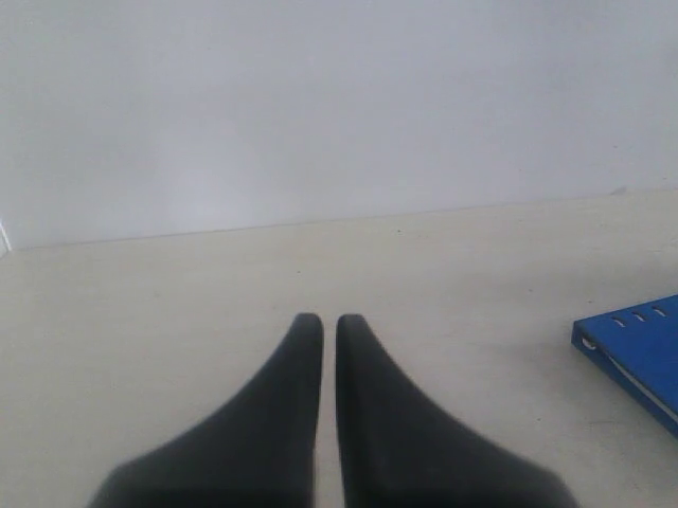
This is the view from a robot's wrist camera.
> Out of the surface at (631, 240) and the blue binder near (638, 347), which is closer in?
the blue binder near (638, 347)
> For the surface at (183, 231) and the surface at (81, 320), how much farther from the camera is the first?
approx. 0.153 m
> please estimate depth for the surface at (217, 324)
approx. 0.502 m
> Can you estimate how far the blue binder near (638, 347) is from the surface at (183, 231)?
approx. 0.522 m
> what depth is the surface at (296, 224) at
approx. 0.695 m
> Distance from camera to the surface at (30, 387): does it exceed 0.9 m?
nope
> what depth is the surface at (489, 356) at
approx. 0.428 m
